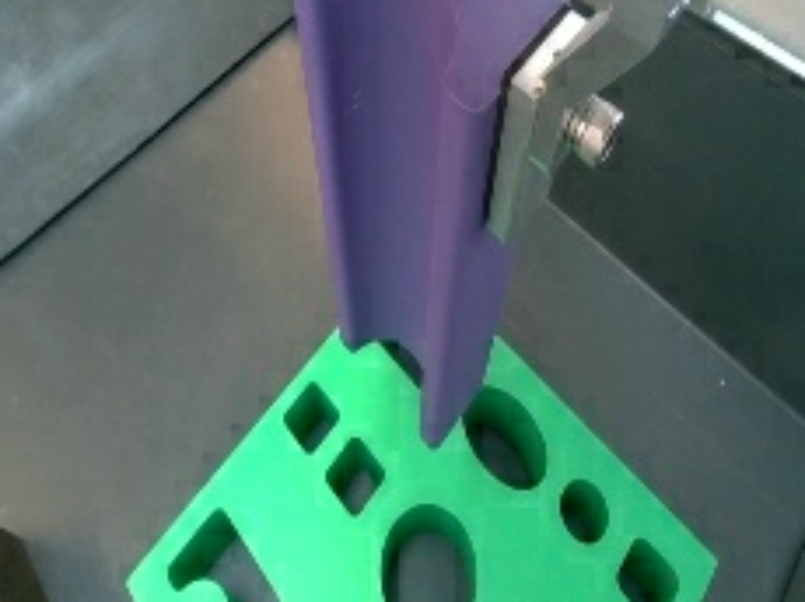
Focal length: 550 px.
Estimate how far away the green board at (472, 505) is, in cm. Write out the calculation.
Actual size ≈ 26.5 cm
Edge pixels: (190, 505), (663, 505)
Size in pixels = 663 − 190 = 473 px
Distance = focal length × actual size ÷ size in pixels = 550 × 26.5 ÷ 473 = 30.8 cm
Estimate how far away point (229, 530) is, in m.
0.33
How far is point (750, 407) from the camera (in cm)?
37.1
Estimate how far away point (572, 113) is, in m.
0.11
